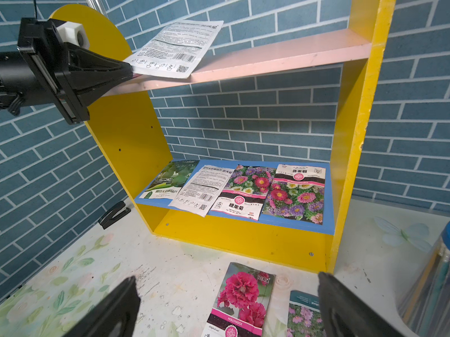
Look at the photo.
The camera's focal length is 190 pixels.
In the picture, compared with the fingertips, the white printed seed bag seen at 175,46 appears higher.
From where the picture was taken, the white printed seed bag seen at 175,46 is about 307 mm away.
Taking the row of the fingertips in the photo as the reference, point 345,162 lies above it.
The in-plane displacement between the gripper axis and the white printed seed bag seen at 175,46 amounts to 79 mm to the left and 124 mm up.
